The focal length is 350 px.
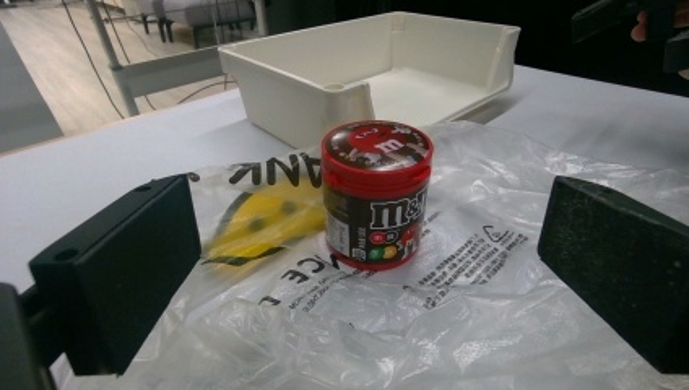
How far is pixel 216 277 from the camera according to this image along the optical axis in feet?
0.68

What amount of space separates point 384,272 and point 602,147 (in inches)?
11.17

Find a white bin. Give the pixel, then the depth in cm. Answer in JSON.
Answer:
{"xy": [382, 67], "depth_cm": 52.9}

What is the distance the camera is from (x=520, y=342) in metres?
0.13

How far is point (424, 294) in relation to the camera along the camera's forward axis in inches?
7.59

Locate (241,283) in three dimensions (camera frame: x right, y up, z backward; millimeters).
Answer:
(-60, -53, -209)

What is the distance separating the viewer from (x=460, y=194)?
0.868ft

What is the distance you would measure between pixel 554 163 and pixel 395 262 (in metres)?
0.15

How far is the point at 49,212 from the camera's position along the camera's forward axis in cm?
27.5

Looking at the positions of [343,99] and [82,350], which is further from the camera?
[343,99]

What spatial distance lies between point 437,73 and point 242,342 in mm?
448

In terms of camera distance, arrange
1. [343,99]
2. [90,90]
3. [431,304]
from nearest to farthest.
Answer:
[431,304], [343,99], [90,90]

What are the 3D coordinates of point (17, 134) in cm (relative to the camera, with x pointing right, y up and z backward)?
(-108.0, 20.0, -115.8)

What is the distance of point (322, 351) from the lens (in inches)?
5.32

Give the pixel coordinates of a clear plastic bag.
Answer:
(342,317)

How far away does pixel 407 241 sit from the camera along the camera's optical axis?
21.1 centimetres

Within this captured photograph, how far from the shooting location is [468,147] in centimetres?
27.0

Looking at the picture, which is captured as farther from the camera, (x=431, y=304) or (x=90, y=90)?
(x=90, y=90)
